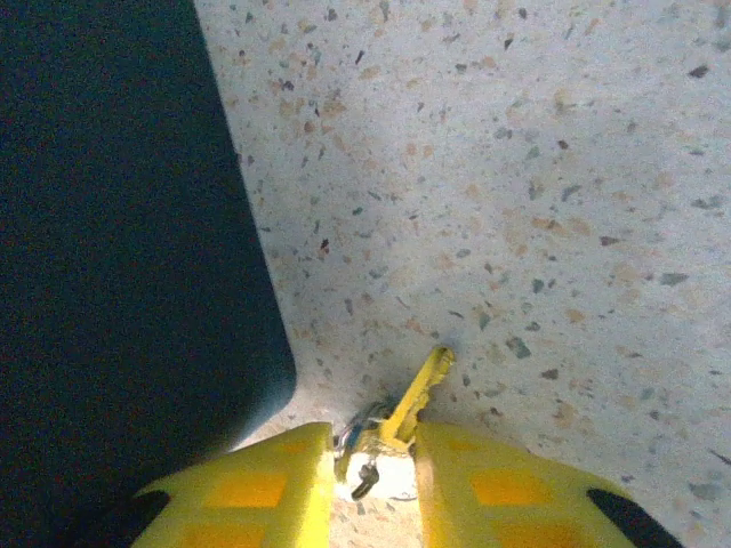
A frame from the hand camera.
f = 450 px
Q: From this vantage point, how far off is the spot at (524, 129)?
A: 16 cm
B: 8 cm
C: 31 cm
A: B: 8 cm
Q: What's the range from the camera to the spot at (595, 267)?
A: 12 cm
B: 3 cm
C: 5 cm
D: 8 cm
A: D: 8 cm
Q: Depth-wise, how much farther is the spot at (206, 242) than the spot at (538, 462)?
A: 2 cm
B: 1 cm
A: A: 2 cm
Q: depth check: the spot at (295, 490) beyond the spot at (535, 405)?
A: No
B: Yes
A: A: No
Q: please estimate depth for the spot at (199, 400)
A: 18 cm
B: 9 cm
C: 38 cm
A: B: 9 cm
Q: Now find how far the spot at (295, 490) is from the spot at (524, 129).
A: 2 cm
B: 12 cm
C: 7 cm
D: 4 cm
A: C: 7 cm
